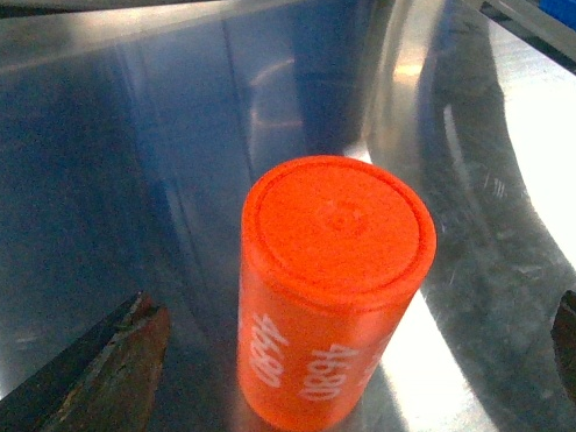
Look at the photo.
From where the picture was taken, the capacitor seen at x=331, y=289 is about eleven centimetres away.
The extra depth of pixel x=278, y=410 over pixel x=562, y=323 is six centimetres.
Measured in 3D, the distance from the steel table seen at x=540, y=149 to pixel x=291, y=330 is twenty-eight centimetres.
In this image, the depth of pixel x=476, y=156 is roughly thirty centimetres.
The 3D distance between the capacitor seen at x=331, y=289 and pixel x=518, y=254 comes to seventeen centimetres.
